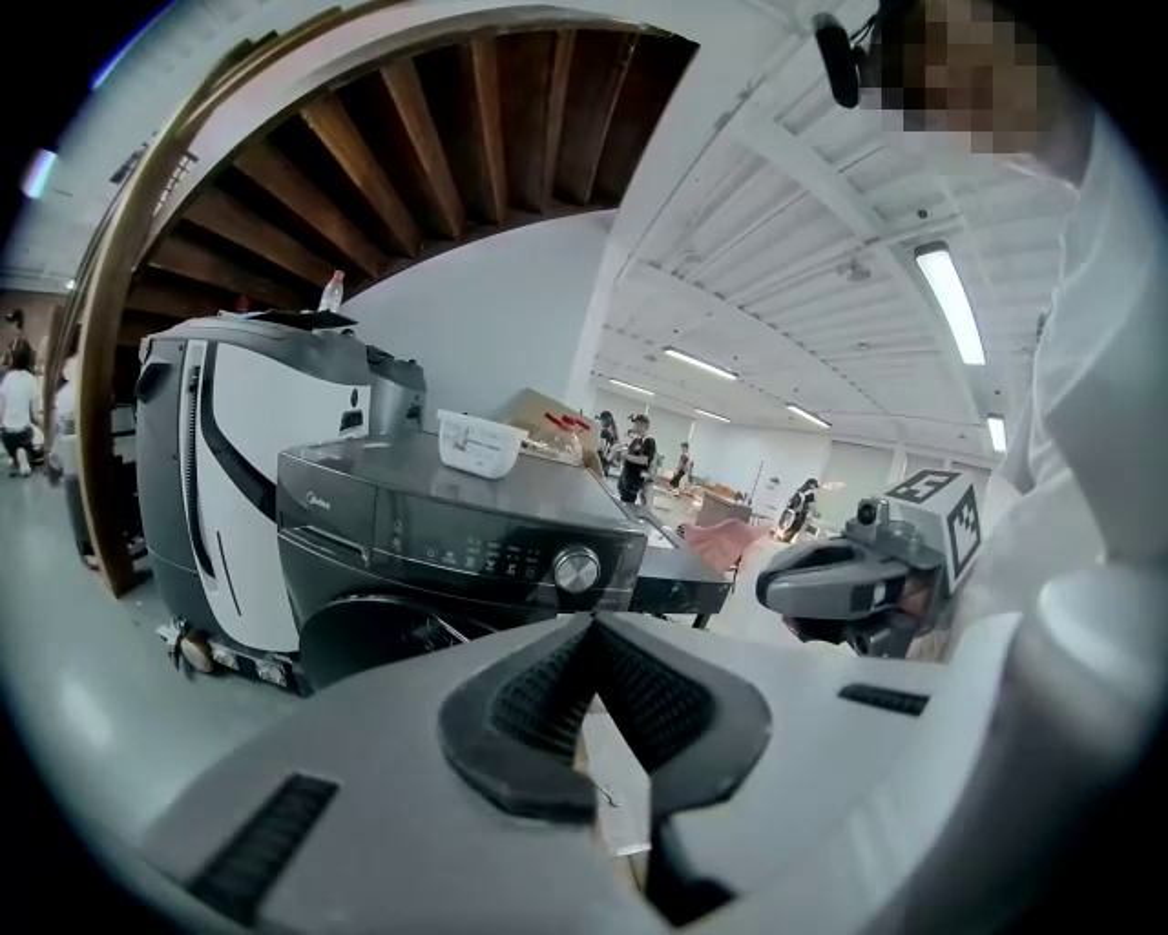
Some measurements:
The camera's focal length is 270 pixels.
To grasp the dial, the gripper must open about 6.6 cm.
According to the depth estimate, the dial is 36.0 cm from the camera.
